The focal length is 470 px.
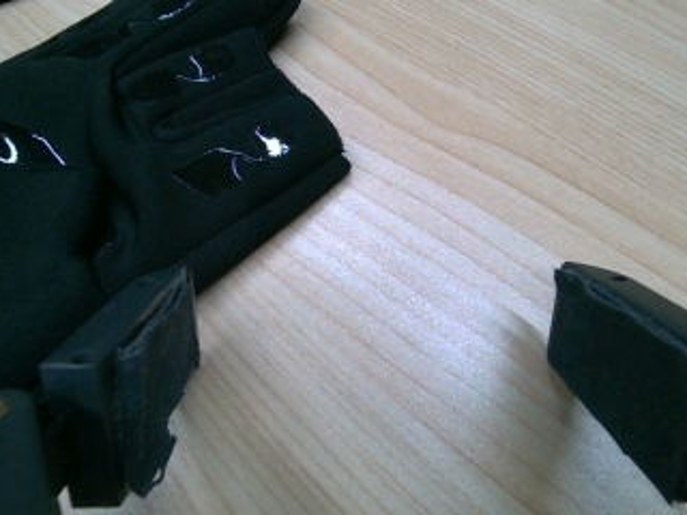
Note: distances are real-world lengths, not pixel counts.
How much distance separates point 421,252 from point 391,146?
0.115 ft

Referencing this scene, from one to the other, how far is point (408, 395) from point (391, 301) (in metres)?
0.022

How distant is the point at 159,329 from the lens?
71 millimetres

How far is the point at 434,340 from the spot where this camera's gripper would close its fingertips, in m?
0.020

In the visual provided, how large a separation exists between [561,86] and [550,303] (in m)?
0.076

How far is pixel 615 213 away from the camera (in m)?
0.126

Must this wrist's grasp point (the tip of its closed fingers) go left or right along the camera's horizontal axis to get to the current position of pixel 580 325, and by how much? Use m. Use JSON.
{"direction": "right", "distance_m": 0.034}

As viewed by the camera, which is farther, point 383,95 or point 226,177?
point 383,95

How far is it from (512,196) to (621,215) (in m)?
0.029

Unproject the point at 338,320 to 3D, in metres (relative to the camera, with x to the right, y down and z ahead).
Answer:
(-0.001, 0.015, 0.109)

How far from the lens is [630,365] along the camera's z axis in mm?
69

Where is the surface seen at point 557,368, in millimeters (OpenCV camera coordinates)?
(45, 23, 100)

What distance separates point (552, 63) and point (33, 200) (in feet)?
0.514

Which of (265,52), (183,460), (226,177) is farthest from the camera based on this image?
(265,52)

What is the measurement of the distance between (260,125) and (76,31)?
66mm

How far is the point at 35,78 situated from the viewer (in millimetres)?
122

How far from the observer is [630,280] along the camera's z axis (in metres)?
0.080

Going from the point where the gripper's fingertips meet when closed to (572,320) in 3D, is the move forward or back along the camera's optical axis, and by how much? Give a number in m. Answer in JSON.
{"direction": "back", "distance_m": 0.031}

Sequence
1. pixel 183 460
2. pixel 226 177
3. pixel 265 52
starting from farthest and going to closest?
1. pixel 265 52
2. pixel 226 177
3. pixel 183 460

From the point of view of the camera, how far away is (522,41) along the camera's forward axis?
15.9 cm

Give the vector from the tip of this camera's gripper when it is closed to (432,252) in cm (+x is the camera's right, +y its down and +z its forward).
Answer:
(1.6, -0.8, 0.6)

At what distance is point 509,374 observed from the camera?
0.104m

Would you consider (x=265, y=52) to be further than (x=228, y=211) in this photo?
Yes

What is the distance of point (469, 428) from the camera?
9.8 centimetres

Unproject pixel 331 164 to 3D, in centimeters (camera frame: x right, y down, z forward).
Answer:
(-0.3, -2.5, 12.7)

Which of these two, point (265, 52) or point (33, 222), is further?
point (265, 52)

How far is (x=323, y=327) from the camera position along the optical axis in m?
0.108
